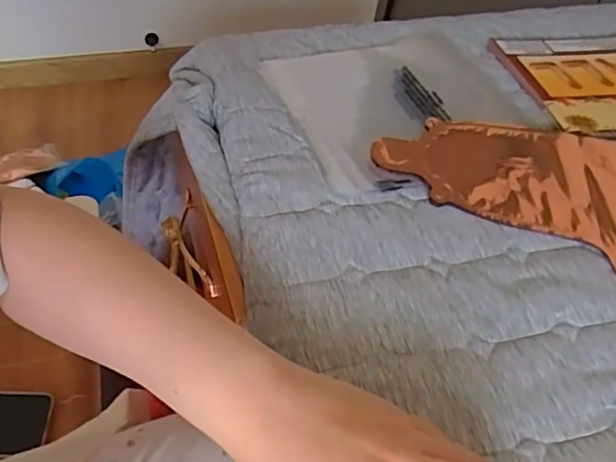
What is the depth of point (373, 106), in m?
0.537
